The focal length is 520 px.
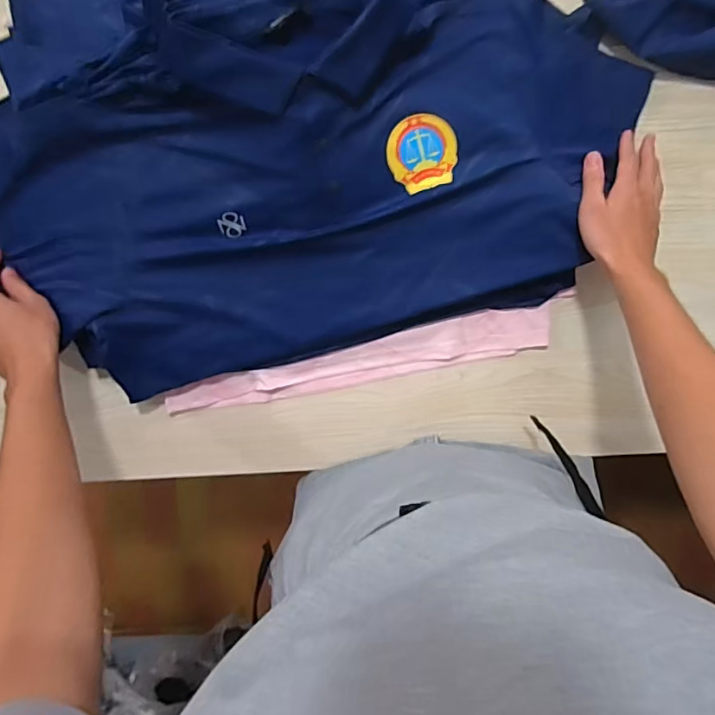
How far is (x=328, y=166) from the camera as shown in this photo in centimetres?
49.6

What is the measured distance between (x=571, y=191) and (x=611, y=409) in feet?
0.960

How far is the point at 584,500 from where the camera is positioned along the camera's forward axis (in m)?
0.512

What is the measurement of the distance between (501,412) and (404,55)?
16.95 inches

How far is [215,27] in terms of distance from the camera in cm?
40.4

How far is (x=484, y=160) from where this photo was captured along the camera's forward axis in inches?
20.31

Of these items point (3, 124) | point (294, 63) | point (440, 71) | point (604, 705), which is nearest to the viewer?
point (604, 705)

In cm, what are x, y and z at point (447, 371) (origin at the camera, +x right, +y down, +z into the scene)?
(11.2, 1.3, 64.3)

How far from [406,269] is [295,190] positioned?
14.9 centimetres

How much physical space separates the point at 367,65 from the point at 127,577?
1.435 metres

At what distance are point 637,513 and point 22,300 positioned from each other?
71.0cm

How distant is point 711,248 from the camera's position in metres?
0.615

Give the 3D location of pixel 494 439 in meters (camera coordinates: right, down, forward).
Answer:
(0.176, 0.100, 0.674)

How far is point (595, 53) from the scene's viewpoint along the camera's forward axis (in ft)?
1.728

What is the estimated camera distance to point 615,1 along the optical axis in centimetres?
50.1

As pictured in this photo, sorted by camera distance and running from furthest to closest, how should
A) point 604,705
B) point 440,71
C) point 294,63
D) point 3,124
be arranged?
point 3,124 → point 440,71 → point 294,63 → point 604,705

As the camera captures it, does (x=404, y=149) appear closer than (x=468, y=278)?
Yes

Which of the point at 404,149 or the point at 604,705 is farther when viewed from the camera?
the point at 404,149

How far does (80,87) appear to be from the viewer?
0.481 meters

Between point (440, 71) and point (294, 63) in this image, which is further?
point (440, 71)

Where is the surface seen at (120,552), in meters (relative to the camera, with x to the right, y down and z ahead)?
(-0.590, 0.476, 1.429)

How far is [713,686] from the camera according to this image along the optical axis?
230 millimetres

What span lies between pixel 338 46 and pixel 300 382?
0.372 metres
